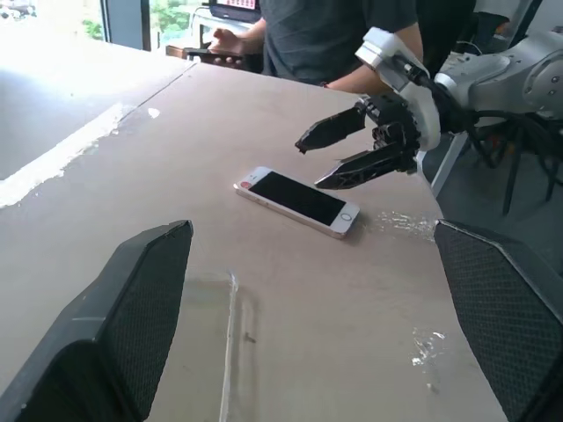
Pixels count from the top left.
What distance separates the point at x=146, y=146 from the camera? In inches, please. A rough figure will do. approx. 15 in
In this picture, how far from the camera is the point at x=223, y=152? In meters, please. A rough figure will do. approx. 0.39 m
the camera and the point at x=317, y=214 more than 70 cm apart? no
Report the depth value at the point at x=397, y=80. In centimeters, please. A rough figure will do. approx. 28 cm
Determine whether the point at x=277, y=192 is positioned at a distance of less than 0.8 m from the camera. yes
